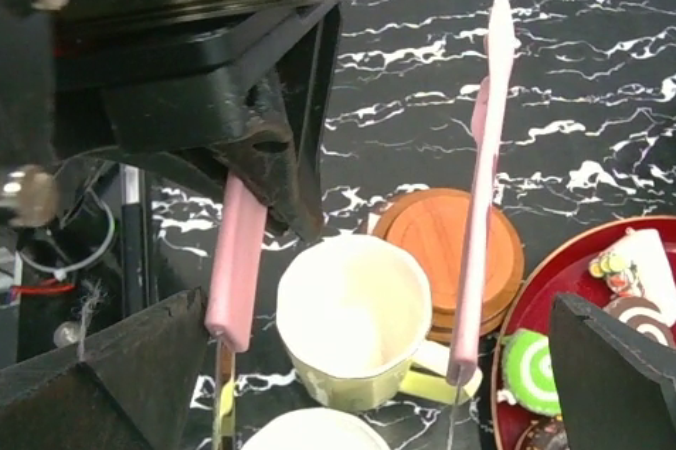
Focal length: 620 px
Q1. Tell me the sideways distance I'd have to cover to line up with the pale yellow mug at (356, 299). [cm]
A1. 1.7 cm to the left

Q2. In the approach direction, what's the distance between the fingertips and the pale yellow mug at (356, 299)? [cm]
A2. 10.5 cm

